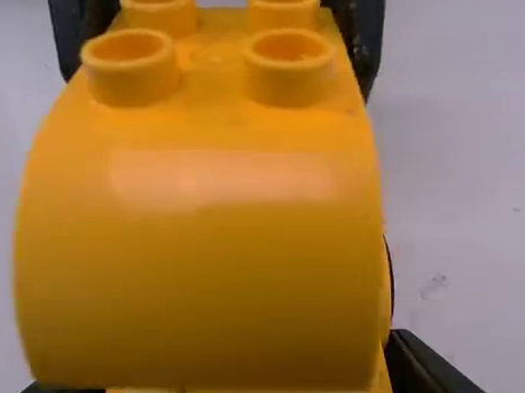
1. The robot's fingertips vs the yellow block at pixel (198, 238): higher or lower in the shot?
lower
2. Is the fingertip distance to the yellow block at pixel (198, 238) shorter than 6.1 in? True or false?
true
